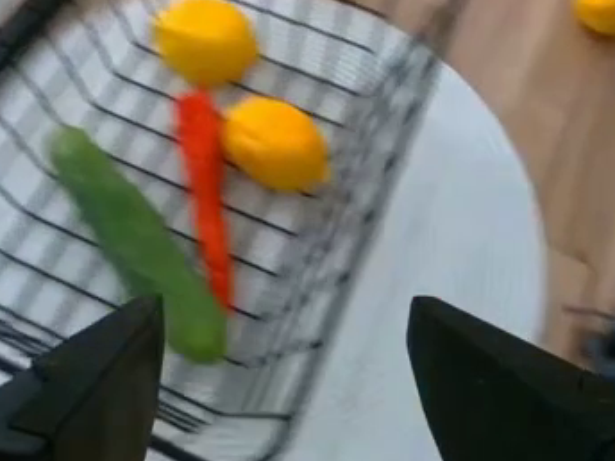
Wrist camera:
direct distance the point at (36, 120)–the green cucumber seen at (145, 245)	134 millimeters
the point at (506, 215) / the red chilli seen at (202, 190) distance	193 millimeters
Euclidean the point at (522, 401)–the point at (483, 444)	13 millimeters
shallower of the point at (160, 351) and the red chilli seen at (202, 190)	the point at (160, 351)
